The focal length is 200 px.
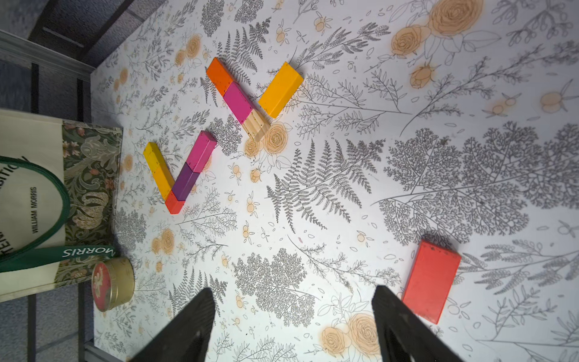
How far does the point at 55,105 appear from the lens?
0.569 meters

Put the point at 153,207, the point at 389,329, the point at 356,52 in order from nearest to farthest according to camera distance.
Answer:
the point at 389,329 < the point at 356,52 < the point at 153,207

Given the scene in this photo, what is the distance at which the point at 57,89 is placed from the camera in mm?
573

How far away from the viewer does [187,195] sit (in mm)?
361

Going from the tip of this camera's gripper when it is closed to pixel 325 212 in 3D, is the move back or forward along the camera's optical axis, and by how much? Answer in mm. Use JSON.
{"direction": "forward", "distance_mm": 146}

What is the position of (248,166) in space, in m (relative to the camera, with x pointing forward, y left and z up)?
(0.299, 0.063, 0.022)

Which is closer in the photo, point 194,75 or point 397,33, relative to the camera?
point 397,33

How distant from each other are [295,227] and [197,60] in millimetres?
331

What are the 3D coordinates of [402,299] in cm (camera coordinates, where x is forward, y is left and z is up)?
(19.2, -10.4, -10.4)

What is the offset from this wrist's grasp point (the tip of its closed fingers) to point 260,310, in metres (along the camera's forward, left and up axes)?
(0.185, 0.044, -0.115)

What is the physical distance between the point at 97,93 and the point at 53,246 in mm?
401

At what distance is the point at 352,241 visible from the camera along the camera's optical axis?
224mm

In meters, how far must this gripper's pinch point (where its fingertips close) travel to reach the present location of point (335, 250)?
0.148

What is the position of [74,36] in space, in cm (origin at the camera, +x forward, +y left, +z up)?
(51.9, 55.9, 34.8)

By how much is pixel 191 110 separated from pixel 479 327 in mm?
462

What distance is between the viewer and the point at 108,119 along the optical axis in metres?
0.534

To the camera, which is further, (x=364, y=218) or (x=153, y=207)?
(x=153, y=207)

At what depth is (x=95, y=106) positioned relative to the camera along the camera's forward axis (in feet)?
1.895

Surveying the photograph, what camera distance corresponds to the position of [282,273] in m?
0.265

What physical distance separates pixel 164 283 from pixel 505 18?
0.571m

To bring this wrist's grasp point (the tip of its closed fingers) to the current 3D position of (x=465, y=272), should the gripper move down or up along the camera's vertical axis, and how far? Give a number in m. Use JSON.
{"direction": "down", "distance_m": 0.023}

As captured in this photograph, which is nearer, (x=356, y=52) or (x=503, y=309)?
(x=503, y=309)

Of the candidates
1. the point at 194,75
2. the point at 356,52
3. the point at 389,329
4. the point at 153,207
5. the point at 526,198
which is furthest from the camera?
the point at 153,207

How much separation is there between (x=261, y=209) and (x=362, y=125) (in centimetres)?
16.5

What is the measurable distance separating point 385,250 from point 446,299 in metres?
0.057

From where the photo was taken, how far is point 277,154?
0.276m

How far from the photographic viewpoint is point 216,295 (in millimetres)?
322
